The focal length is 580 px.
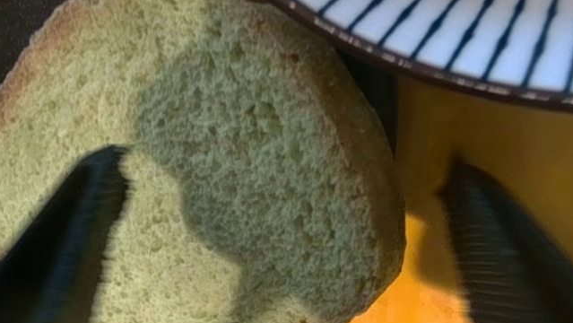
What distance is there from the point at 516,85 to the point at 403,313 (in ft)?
0.332

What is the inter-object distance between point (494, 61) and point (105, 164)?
0.234 ft

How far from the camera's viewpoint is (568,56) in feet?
0.217

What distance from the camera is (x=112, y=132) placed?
139mm

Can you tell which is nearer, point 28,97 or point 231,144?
point 231,144

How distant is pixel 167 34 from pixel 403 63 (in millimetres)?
71

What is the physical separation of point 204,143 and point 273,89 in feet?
0.071

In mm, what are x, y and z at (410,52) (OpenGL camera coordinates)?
(14, 12, -69)

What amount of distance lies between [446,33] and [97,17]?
0.297 ft

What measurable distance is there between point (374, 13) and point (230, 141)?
0.184 feet

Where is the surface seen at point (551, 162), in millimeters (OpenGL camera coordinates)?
(54, -1, -124)

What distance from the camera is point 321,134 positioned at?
0.360ft

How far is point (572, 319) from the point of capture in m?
0.085

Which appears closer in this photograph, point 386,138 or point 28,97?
point 386,138

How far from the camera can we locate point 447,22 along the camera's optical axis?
0.072 metres

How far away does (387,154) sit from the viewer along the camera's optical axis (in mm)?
118

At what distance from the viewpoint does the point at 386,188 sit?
114 millimetres

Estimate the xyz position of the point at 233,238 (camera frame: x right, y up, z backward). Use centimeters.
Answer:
(-1.2, -1.7, -12.7)

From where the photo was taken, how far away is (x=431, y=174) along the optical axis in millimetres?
136

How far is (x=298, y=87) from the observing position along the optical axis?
110mm

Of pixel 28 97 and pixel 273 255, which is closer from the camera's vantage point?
pixel 273 255
